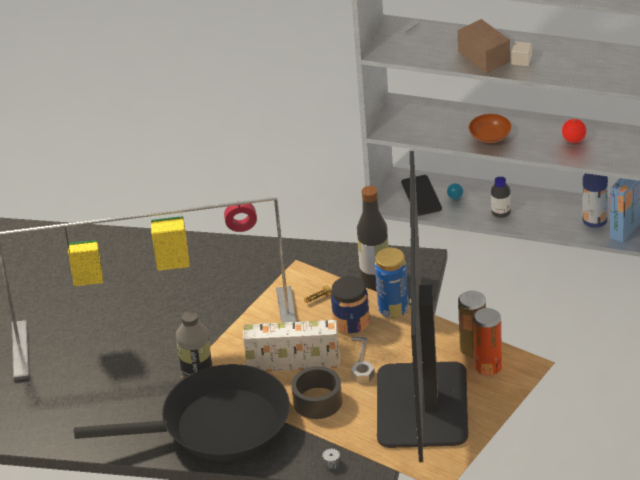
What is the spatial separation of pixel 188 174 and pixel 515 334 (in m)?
1.085

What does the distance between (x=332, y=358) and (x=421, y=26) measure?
66.41 inches

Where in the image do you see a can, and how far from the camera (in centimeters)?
(487, 341), 467.0 centimeters

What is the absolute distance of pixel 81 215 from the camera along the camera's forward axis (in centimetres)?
657.8

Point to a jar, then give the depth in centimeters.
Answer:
[391,282], 480.8 centimeters

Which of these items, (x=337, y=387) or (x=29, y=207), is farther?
(x=29, y=207)

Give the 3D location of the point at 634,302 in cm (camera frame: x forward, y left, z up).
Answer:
(617.4, -78.0, -15.5)

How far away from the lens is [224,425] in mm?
4676

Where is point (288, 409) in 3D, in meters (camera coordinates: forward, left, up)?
(4.638, 0.059, -0.316)

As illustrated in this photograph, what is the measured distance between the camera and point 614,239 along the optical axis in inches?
249.46

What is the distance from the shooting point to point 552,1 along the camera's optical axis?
5.869 meters

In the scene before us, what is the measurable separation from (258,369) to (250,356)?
43 mm

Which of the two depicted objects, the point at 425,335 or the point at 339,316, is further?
the point at 339,316

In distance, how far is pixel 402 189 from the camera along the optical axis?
654.8 centimetres

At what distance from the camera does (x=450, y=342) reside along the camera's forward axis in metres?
4.812

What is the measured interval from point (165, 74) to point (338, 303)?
7.700ft

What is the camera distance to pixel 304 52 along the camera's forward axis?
7.060 meters

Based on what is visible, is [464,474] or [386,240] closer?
[386,240]

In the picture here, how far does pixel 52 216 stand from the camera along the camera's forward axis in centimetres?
658.3
